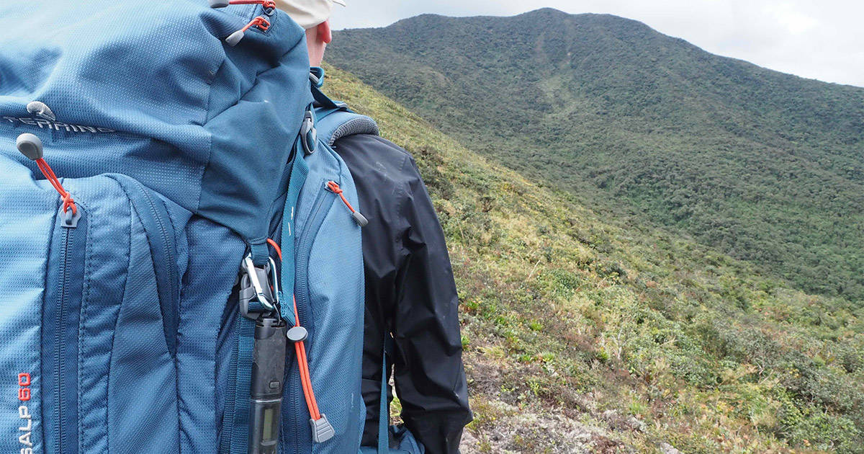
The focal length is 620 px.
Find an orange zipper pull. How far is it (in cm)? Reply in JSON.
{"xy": [38, 156], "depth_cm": 45.4}
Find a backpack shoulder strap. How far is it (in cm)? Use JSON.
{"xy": [336, 115], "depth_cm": 75.6}
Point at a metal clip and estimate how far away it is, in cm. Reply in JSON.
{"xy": [258, 289], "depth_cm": 53.7}
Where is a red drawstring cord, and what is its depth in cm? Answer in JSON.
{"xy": [302, 355], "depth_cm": 57.0}
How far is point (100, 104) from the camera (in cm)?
49.1
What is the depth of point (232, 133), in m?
0.54
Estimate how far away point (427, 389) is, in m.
0.81
